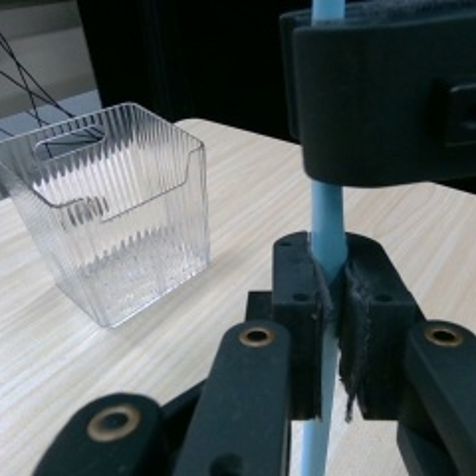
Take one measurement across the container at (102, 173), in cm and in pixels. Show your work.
Physical size ≈ 14.2 cm
Opposite edges: (76, 118), (172, 289)
Size in pixels = √((172 - 76)² + (289 - 118)²) = 196 px
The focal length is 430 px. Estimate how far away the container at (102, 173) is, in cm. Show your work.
Depth = focal length · physical size / size in pixels = 430 · 14.2 / 196 = 31.2 cm
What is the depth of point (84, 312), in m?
0.311
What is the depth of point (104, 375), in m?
0.269
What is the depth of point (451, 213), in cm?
42.1
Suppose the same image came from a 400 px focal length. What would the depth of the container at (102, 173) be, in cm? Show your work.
Depth = focal length · physical size / size in pixels = 400 · 14.2 / 196 = 29.0 cm
